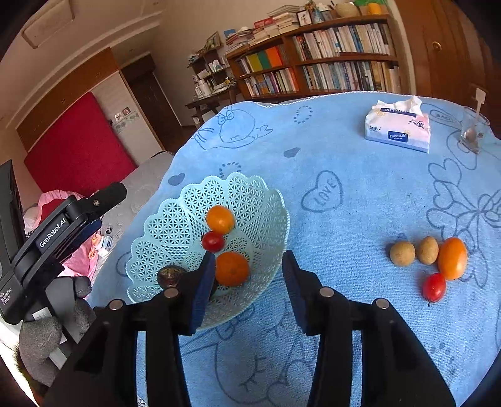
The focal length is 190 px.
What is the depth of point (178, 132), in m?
4.583
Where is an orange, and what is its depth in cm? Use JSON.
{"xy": [232, 266], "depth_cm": 18.8}
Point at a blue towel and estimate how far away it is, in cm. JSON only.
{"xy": [387, 194], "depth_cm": 20.7}
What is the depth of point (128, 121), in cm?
279.5
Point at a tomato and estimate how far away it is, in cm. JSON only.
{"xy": [213, 242], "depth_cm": 23.4}
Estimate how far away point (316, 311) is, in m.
0.064
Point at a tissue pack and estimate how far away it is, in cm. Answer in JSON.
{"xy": [399, 123], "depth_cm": 22.7}
